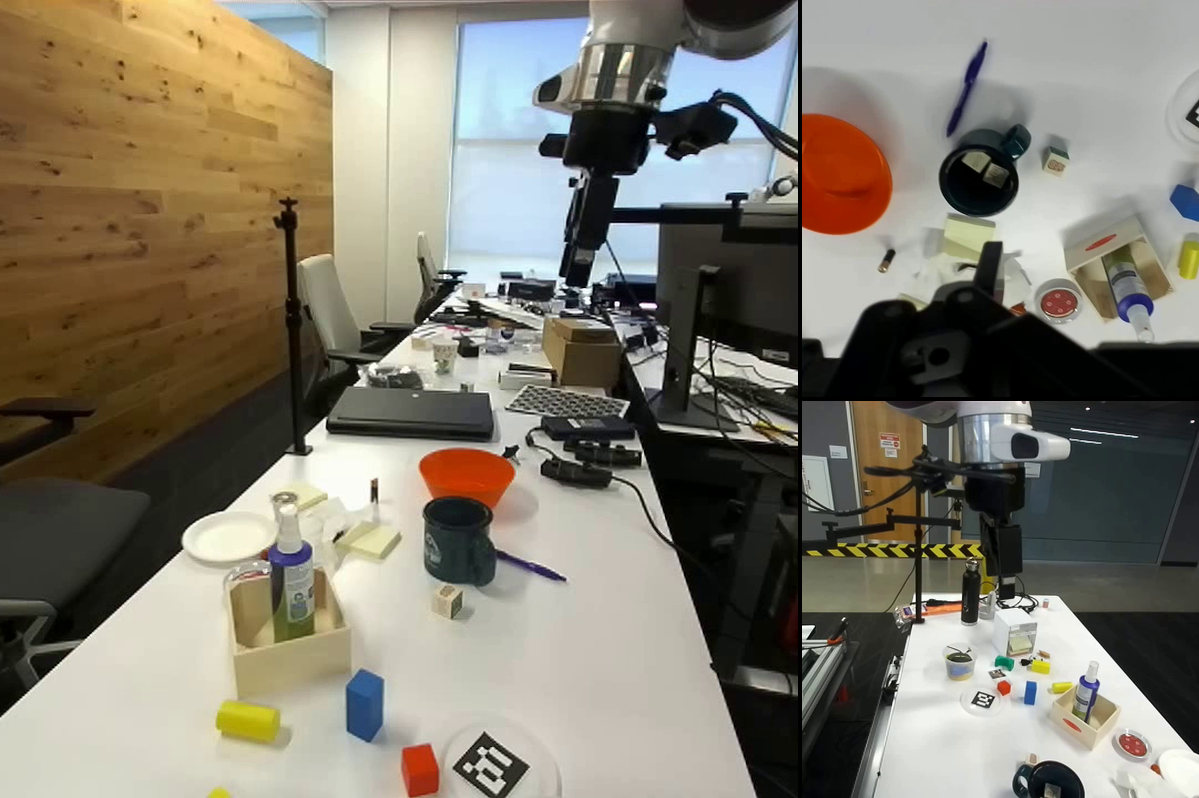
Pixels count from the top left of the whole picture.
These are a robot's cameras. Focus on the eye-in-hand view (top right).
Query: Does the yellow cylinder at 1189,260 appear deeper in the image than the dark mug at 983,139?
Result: Yep
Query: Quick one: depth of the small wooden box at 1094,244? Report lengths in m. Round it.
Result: Depth: 0.64 m.
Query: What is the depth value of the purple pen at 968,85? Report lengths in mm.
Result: The camera is 562 mm from the purple pen at 968,85.
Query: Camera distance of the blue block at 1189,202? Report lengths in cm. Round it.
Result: 58 cm from the camera.
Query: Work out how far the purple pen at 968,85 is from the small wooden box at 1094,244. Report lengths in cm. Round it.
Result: Estimated: 31 cm.
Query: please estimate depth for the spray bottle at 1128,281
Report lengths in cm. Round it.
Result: It's about 58 cm away.
